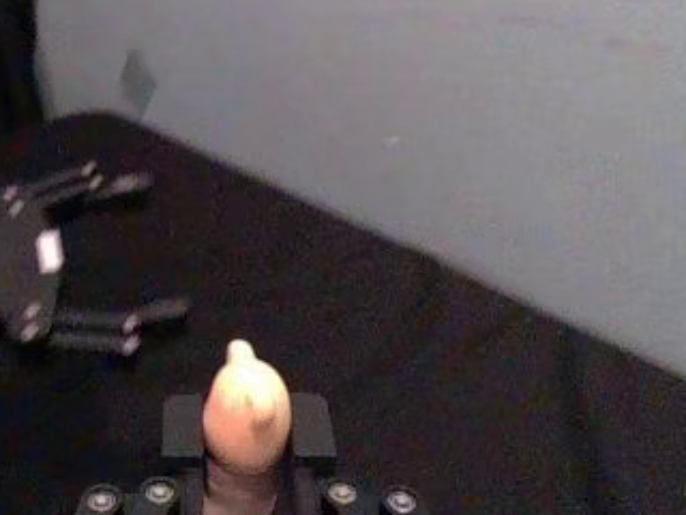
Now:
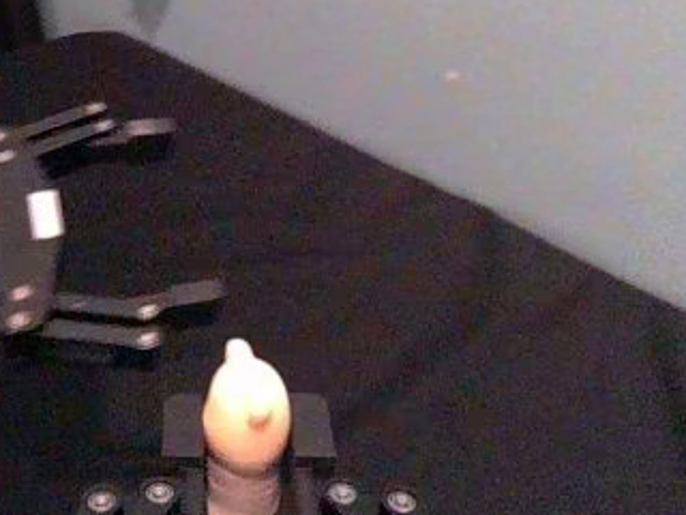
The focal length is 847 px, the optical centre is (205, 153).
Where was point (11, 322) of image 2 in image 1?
[24, 334]
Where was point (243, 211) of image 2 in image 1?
[219, 263]
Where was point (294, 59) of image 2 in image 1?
[264, 131]
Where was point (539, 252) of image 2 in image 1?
[472, 290]
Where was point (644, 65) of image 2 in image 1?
[542, 128]
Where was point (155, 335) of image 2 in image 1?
[136, 343]
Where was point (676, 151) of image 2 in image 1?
[573, 198]
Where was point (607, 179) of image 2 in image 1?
[523, 224]
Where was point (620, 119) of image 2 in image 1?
[529, 173]
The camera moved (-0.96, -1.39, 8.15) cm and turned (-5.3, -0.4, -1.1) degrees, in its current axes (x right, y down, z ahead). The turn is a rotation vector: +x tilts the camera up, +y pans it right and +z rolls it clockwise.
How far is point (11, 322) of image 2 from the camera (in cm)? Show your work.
In image 1: (24, 334)
Lens distortion: small
Corrected for the turn = (24, 334) rotated by (5.3, 0.4, 1.1) degrees = (30, 250)
Shift in y = 250 − 322 = -72 px
Pixels from centre = 250 − 153 = 97 px
Depth = (focal length × move down − pixels from centre × move ahead) / shift = (847 × (-1.39) − 97 × 8.15) / (-72) = (-1177.33 − 790.55) / (-72) = -1967.88 / (-72) = 27.3 cm
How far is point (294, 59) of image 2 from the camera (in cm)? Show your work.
In image 1: (264, 131)
Lens distortion: small
Corrected for the turn = (264, 131) rotated by (5.3, 0.4, 1.1) degrees = (272, 53)
Shift in x = 272 − 294 = -22 px
Pixels from centre = 272 − 205 = 67 px
Depth = (focal length × move right − pixels from centre × move ahead) / shift = (847 × (-0.96) − 67 × 8.15) / (-22) = (-813.12 − 546.05) / (-22) = -1359.17 / (-22) = 61.8 cm
